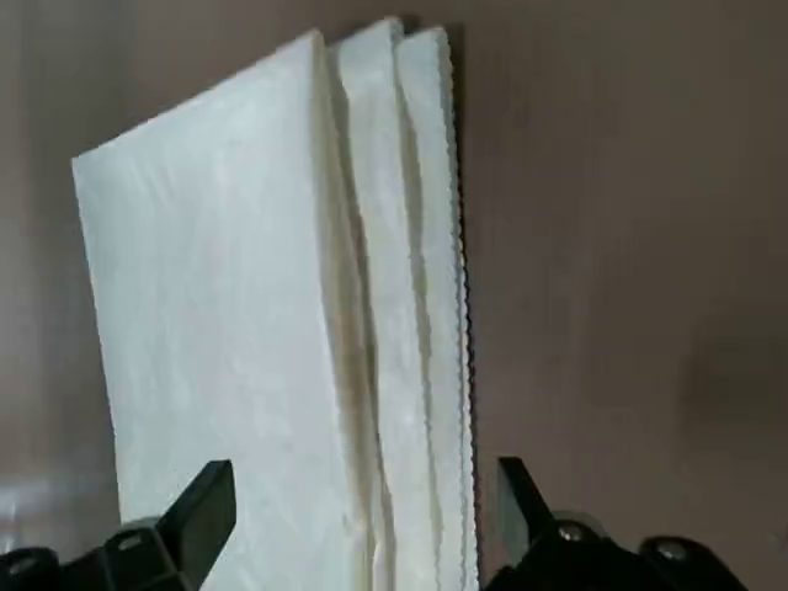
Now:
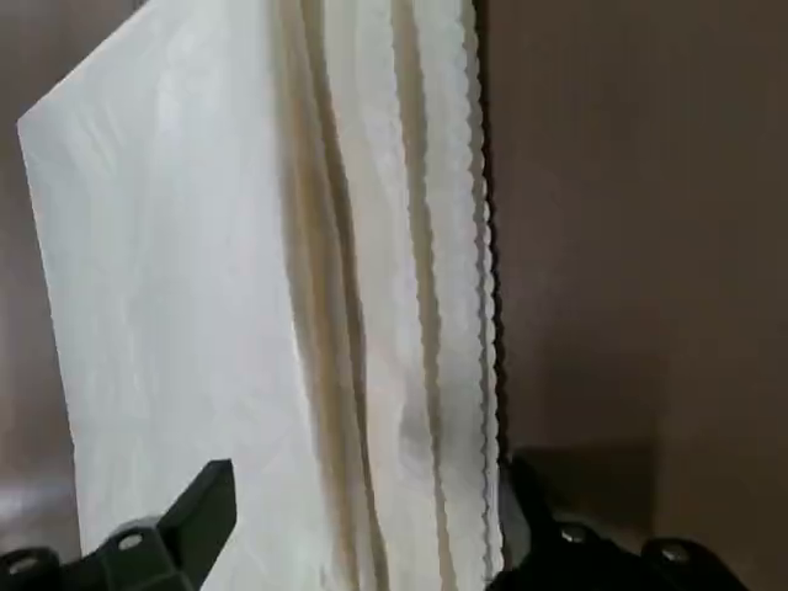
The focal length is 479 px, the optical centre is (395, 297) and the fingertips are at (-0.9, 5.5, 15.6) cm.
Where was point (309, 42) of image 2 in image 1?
[339, 140]
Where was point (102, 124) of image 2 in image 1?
[159, 173]
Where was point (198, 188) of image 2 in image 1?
[247, 231]
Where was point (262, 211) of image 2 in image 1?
[302, 252]
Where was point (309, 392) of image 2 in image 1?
[336, 380]
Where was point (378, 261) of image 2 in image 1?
[390, 293]
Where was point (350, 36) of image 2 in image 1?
[370, 139]
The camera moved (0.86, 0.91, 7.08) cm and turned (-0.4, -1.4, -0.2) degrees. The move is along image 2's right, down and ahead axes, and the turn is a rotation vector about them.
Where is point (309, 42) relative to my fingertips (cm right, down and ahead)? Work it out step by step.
In image 1: (339, 140)
Lens distortion: small
Without the rotation = (339, 140) rotated by (0.4, 1.4, 0.2) degrees = (351, 137)
Disparity in y = 137 - 42 = 95 px
Pixels from centre = 137 - 297 = -160 px
Depth = (focal length * move down - pixels from centre * move ahead) / disparity = (479 * 0.91 - (-160) * 7.08) / 95 = (435.89 - (-1132.8)) / 95 = 1568.69 / 95 = 16.5 cm
Right of the camera = (x - centre x) * depth / focal length = (309 - 395) * 16.5 / 479 = -3.0 cm
Down from the camera = (y - centre y) * depth / focal length = (42 - 297) * 16.5 / 479 = -8.8 cm
Offset = (right, down, depth) - fingertips = (-3.0, -8.8, 16.5) - (-0.9, 5.5, 15.6) = (-2.1, -14.3, 0.9) cm
Between the fingers? no
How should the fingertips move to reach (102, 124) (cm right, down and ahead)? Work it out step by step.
In image 1: (159, 173)
Lens distortion: small
Without the rotation = (159, 173) rotated by (0.4, 1.4, 0.2) degrees = (173, 170)
Disparity in x = 173 - 102 = 71 px
Pixels from centre = 173 - 395 = -222 px
Depth = (focal length * move right - pixels from centre * move ahead) / disparity = (479 * 0.86 - (-222) * 7.08) / 71 = (411.94 - (-1571.76)) / 71 = 1983.7 / 71 = 27.9 cm
Right of the camera: about -17.3 cm
Down from the camera: about -10.2 cm
Offset = (right, down, depth) - fingertips = (-17.3, -10.2, 27.9) - (-0.9, 5.5, 15.6) = (-16.4, -15.7, 12.3) cm
Between the fingers? no
